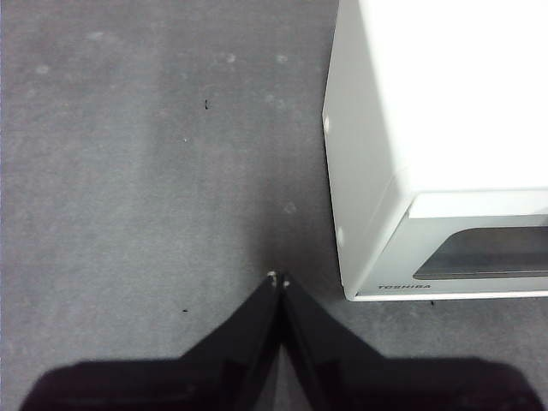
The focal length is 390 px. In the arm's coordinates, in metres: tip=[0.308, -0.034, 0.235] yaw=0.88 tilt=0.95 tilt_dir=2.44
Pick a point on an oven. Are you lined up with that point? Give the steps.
Oven: at (428, 112)
Going straight down, the gripper lands at: (279, 402)
Gap right in the picture ≈ 0.071 m
Gap up in the picture ≈ 0.100 m
Picture right, in the arm's axes = (cos(yaw), sin(yaw)) = (cos(0.88), sin(0.88)) = (0.637, 0.771)
Picture up, in the arm's axes = (-sin(yaw), cos(yaw)) = (-0.771, 0.637)
Move = gap right * picture right + gap up * picture up = 0.071 * (0.637, 0.771) + 0.100 * (-0.771, 0.637) = (-0.032, 0.118) m
Target = tip + move = (0.308, -0.034) + (-0.032, 0.118) = (0.276, 0.084) m
Distance to move = sqrt((-0.032)^2 + 0.118^2) = 0.122 m
Lined up (within 0.02 m)? 0.122 >= 0.02, so no
